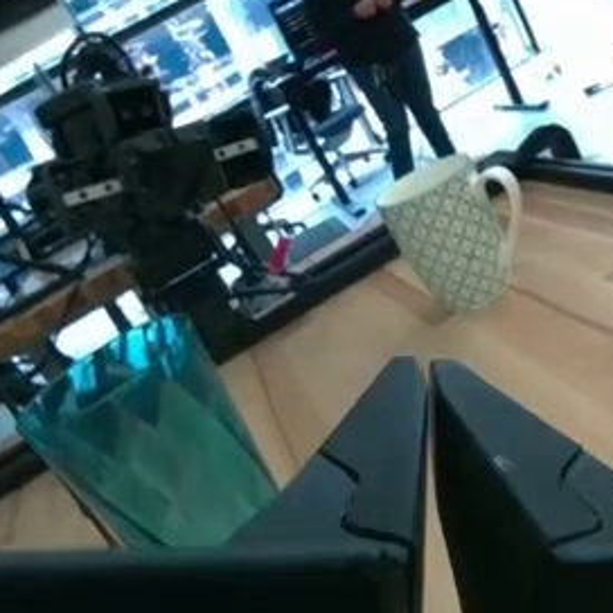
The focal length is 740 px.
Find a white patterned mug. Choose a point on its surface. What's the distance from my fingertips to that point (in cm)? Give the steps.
Where the fingertips would meet: at (445, 389), depth ≈ 10.9 cm
White patterned mug: at (438, 212), depth ≈ 54.9 cm
Forward = object depth - fingertip depth = 54.9 - 10.9 = 44.0 cm
Right of the fingertips ≈ 3.7 cm
Down from the fingertips ≈ -5.7 cm
Straight-line distance = √(forward² + right² + down²) = √(44.0² + 3.7² + (-5.7)²) = 44.5 cm
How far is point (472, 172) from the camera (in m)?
0.560
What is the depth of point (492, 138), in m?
4.350
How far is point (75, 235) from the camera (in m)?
0.542
